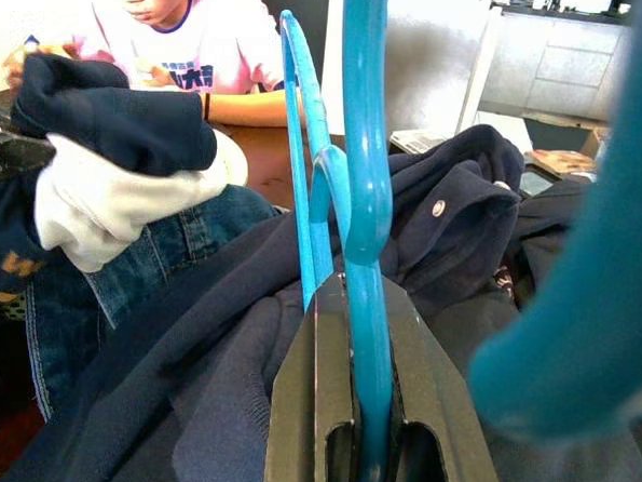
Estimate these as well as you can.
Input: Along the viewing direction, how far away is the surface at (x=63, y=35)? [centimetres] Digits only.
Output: 83.3
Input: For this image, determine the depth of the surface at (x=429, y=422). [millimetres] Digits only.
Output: 64
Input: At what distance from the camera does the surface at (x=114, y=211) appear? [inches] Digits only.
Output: 8.2
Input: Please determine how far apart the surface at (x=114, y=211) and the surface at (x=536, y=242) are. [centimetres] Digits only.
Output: 28.1
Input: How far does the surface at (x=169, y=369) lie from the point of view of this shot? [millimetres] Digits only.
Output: 208
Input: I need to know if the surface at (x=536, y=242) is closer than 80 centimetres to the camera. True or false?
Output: True.
